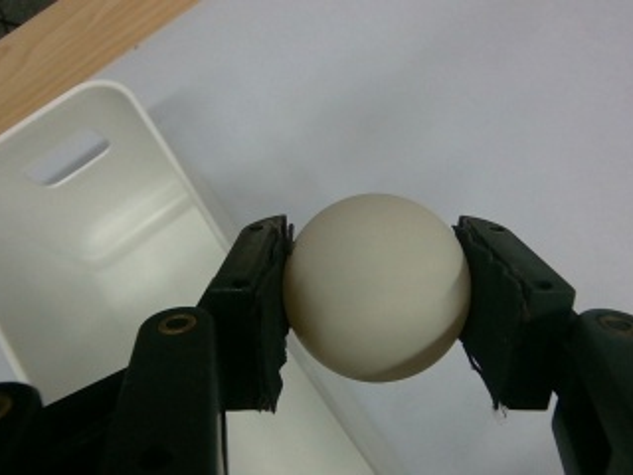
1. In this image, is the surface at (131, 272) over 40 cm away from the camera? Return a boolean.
false
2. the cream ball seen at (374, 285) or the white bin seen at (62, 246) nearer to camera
the cream ball
